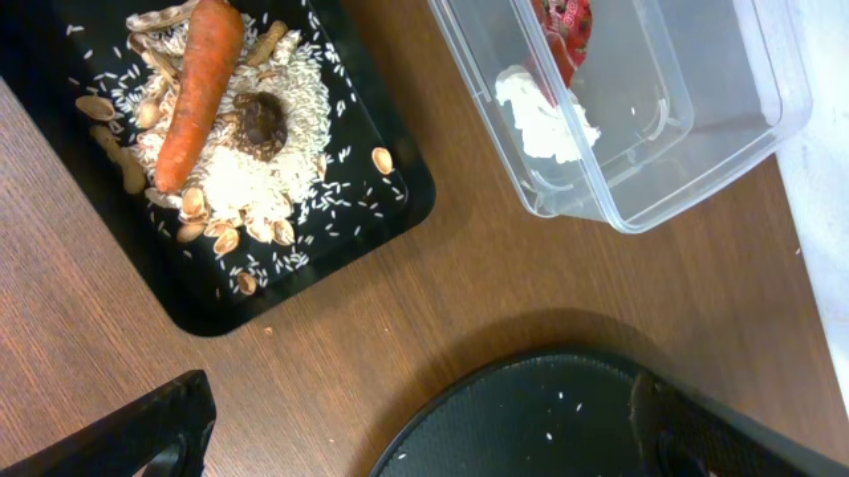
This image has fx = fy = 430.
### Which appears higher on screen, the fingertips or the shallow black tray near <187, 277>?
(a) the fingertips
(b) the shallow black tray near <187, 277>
b

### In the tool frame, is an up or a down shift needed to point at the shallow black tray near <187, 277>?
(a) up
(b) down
b

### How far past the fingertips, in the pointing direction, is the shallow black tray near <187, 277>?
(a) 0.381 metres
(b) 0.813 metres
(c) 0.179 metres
c

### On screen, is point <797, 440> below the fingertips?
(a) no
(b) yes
b

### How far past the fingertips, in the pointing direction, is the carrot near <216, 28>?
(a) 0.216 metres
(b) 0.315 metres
a

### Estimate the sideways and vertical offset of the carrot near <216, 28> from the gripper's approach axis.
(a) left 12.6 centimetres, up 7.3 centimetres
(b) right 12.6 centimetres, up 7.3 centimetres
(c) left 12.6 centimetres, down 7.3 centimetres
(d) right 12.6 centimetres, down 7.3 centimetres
a

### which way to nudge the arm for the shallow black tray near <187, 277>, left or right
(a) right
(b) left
b

